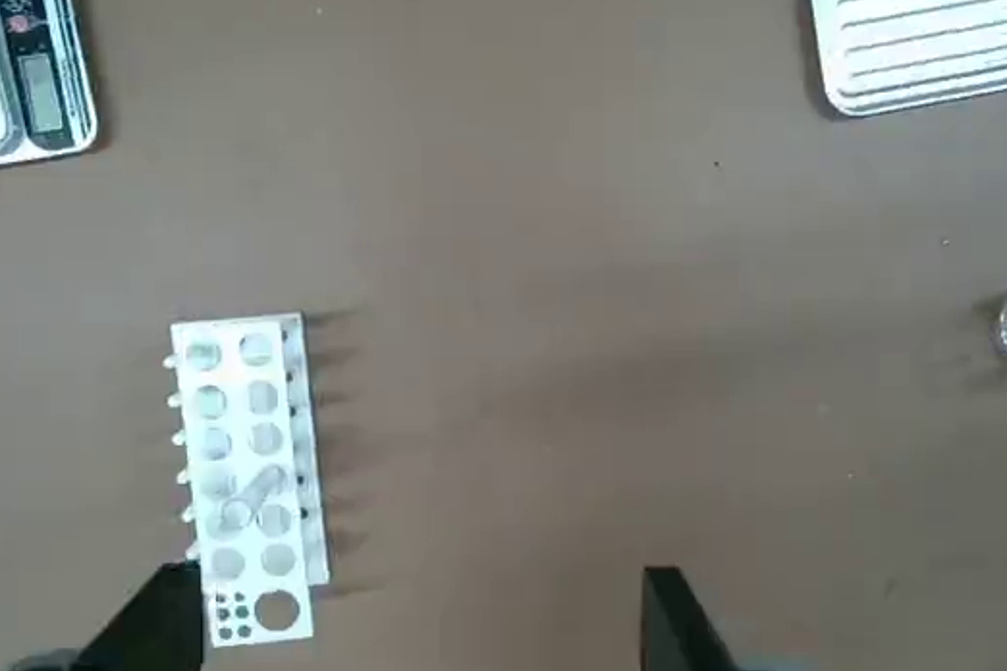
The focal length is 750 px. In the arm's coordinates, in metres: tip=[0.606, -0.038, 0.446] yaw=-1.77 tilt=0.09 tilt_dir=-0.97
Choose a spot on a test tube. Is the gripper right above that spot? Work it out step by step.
Test tube: pixel (255, 498)
Where the gripper would land: (432, 361)
Error right in the picture ≈ -0.122 m
Error up in the picture ≈ -0.084 m
Picture right, in the arm's axes = (cos(yaw), sin(yaw)) = (cos(-1.77), sin(-1.77)) = (-0.198, -0.980)
Picture up, in the arm's axes = (-sin(yaw), cos(yaw)) = (0.980, -0.198)
Move = error right × picture right + error up × picture up = -0.122 × (-0.198, -0.980) + (-0.084) × (0.980, -0.198) = (-0.058, 0.136) m
New position = tip + move = (0.606, -0.038) + (-0.058, 0.136) = (0.548, 0.098) m
Length of the move = √((-0.058)² + 0.136²) = 0.148 m
Lined up (within 0.02 m)? 0.148 ≥ 0.02, so no
